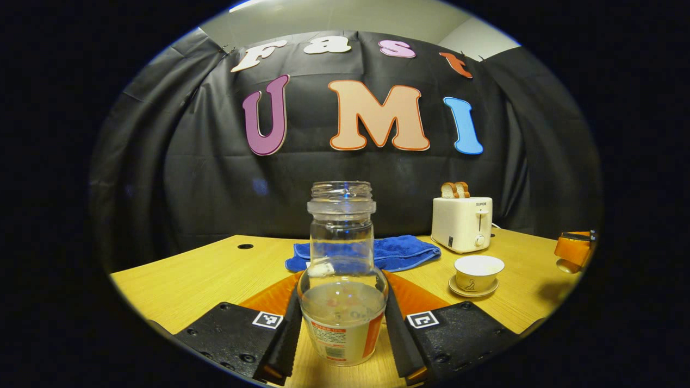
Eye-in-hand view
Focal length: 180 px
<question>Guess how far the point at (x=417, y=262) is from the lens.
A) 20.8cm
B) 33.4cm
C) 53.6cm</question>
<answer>B) 33.4cm</answer>
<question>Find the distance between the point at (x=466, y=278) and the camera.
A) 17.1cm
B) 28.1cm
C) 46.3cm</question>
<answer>A) 17.1cm</answer>
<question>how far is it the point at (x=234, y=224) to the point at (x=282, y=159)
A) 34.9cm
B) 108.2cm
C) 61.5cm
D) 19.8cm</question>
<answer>A) 34.9cm</answer>
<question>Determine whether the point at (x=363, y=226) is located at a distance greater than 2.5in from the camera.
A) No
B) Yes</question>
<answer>B) Yes</answer>
